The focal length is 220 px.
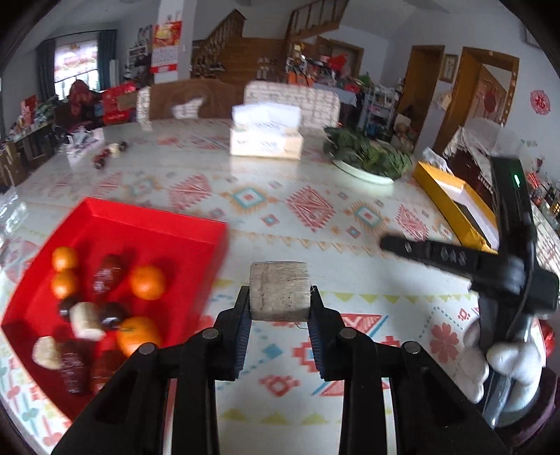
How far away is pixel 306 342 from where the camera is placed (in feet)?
0.557

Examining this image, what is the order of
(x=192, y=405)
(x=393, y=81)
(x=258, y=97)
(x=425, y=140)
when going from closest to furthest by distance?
(x=192, y=405) < (x=258, y=97) < (x=425, y=140) < (x=393, y=81)

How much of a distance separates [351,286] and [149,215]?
24.0cm

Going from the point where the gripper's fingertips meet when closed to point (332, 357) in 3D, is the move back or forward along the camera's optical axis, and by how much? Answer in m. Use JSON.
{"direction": "back", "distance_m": 0.062}

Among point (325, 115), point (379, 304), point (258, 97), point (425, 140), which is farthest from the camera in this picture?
point (425, 140)

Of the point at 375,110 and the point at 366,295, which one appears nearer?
the point at 366,295

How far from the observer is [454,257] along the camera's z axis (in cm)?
10.3

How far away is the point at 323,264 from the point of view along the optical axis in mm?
236

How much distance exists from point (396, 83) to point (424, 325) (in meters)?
4.441

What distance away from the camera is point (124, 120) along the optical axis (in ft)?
5.869

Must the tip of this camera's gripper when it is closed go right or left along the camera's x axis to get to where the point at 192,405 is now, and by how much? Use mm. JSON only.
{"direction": "left", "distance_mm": 24}

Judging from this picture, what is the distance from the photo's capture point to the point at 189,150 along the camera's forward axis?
1.346 feet

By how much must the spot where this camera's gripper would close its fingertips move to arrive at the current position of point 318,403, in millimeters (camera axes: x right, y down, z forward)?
(31, 98, 0)

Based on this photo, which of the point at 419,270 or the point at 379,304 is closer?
the point at 379,304

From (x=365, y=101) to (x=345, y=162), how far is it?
385.7 centimetres

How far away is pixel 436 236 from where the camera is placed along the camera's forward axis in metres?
0.308

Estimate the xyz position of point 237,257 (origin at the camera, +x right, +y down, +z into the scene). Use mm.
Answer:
(-45, 23, 227)

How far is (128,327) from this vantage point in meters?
0.122

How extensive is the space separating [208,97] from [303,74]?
6.699ft

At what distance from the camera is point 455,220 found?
0.326m

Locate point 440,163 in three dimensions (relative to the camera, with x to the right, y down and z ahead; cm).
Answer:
(52.7, -23.5, 52.8)

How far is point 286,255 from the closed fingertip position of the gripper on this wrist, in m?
0.109

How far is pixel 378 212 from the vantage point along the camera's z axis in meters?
0.329

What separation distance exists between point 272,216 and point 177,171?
203 mm

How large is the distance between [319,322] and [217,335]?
4.3 centimetres

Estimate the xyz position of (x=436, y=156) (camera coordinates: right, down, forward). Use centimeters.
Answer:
(53.2, -26.9, 54.8)
